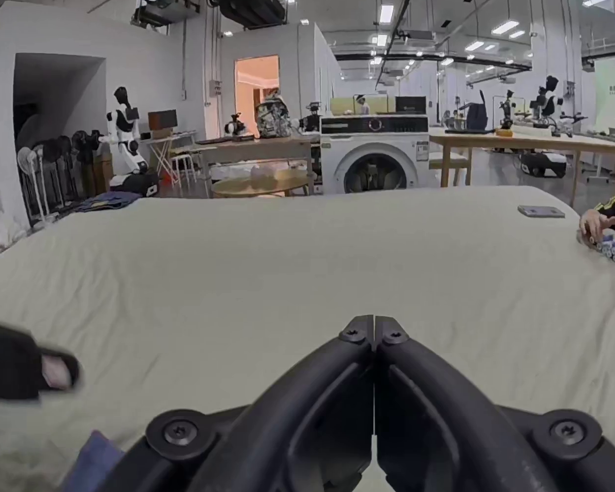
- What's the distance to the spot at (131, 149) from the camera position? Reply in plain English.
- About 3.37 meters from the camera.
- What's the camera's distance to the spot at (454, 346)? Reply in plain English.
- The spot at (454, 346) sits about 0.33 meters away.
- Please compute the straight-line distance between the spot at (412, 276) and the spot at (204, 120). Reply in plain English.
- It comes to 6.37 meters.
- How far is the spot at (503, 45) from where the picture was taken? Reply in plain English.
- 5.22 meters from the camera.
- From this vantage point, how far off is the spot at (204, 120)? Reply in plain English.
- Its depth is about 5.64 meters.
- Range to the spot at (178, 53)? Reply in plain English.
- The depth is 5.04 meters.
